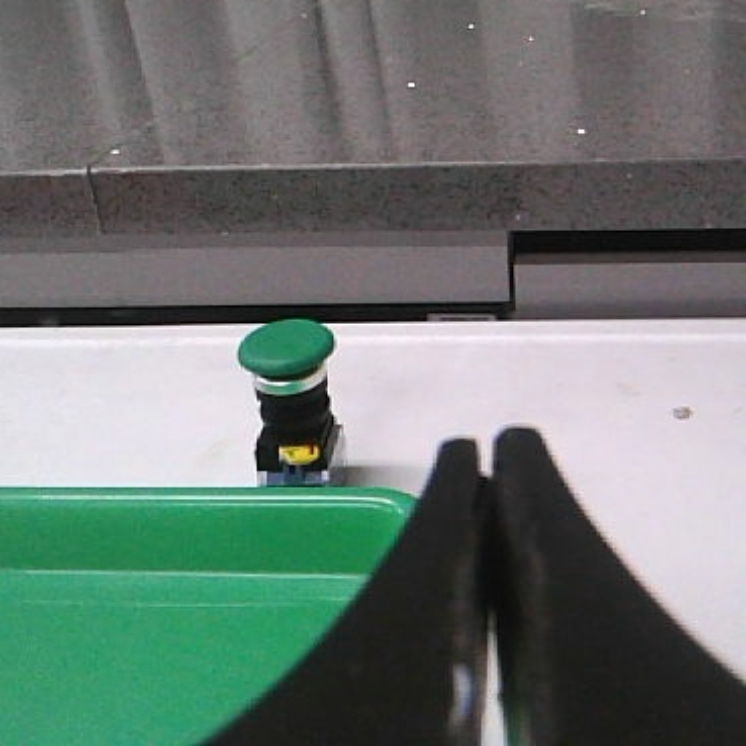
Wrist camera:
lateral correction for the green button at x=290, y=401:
left
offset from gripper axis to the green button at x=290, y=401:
left 80 millimeters and down 128 millimeters
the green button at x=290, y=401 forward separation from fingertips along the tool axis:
248 millimeters
